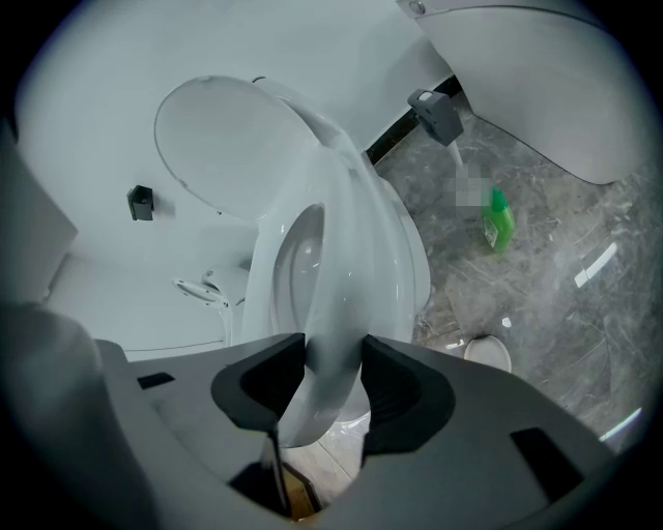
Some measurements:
[request] Please tell me the depth of the surface at (324,115) as seen from the camera.
A) 0.054 m
B) 0.271 m
C) 0.093 m
D) 0.158 m
[reply] B
[request] Please tell me the depth of the surface at (376,165) as seen from the camera.
A) 0.373 m
B) 0.706 m
[reply] B
[request] Please tell me the depth of the surface at (465,267) as seen from the camera.
A) 0.373 m
B) 0.216 m
[reply] A
[request] Please tell me the depth of the surface at (240,156) as seen from the camera.
A) 0.304 m
B) 0.163 m
[reply] A
[request] Please tell me the depth of the surface at (285,190) as seen from the camera.
A) 0.755 m
B) 0.373 m
C) 0.184 m
D) 0.091 m
[reply] B
[request] Please tell me the depth of the surface at (223,217) as seen from the camera.
A) 3.565 m
B) 0.387 m
C) 0.811 m
D) 1.700 m
[reply] C
[request] Find the distance between the surface at (440,305) and the camera.
A) 0.407 m
B) 0.188 m
[reply] A
